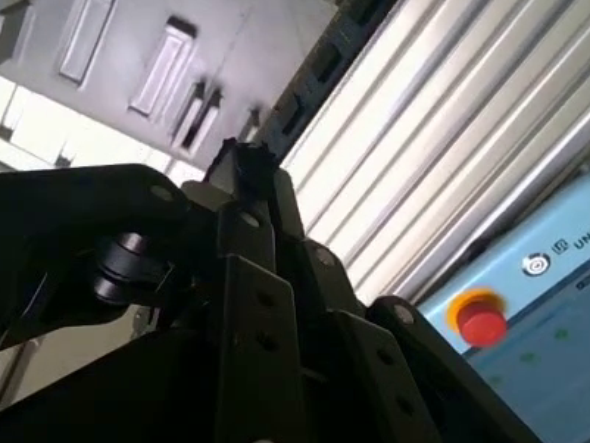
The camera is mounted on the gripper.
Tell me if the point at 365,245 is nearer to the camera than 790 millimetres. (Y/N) Y
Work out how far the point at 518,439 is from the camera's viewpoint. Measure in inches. 3.7 inches
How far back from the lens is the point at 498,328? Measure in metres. 0.379 metres
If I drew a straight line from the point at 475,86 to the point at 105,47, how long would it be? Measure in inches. 8.5 inches
